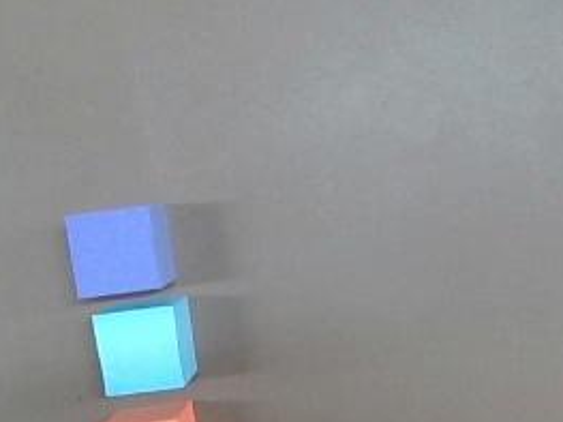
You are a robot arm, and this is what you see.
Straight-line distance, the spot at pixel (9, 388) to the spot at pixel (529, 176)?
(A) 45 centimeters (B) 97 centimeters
A

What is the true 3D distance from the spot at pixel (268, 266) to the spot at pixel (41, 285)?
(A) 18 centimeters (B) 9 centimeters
A

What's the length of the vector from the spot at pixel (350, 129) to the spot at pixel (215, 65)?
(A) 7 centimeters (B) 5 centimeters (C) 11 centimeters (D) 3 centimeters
C

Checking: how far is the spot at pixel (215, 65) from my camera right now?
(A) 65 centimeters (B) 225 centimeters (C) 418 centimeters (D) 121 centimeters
A

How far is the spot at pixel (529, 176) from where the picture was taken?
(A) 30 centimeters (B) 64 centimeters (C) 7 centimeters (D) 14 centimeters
B

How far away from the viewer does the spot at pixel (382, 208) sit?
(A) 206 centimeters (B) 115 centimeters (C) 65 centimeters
C

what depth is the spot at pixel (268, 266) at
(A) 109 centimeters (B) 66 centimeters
B

